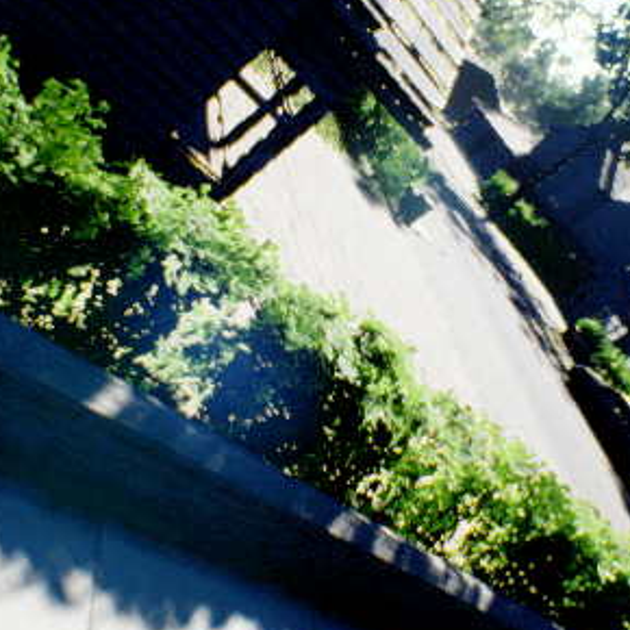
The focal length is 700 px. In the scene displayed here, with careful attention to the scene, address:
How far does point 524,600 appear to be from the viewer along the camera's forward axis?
8.80 metres

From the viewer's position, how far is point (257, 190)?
11.7 meters

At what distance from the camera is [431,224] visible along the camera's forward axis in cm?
2329

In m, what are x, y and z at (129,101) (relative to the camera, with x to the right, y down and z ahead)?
(-1.69, -1.98, 6.29)

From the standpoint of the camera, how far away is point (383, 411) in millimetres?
5752

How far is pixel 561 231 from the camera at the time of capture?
165ft

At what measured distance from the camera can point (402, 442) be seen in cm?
627

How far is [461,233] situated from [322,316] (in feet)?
78.7

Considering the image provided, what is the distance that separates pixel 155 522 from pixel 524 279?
35387 mm

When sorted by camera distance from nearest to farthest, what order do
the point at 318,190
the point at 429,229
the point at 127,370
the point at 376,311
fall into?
the point at 127,370, the point at 376,311, the point at 318,190, the point at 429,229

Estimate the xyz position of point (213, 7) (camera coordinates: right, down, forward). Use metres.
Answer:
(-0.86, -2.66, 5.83)

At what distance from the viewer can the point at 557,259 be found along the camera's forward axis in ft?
155

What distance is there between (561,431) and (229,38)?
17.4m

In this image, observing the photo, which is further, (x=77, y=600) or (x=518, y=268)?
(x=518, y=268)

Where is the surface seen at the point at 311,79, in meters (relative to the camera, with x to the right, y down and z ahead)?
(-0.02, -2.43, 6.94)

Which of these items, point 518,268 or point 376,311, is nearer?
point 376,311

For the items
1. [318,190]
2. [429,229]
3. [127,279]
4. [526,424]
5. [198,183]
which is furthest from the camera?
[429,229]

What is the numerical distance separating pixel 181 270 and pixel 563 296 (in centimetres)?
4875

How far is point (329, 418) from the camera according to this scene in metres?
5.80

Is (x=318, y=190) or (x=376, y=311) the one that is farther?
(x=318, y=190)

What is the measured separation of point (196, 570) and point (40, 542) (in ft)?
4.36

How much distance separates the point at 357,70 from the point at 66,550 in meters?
4.51

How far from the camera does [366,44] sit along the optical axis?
581 cm
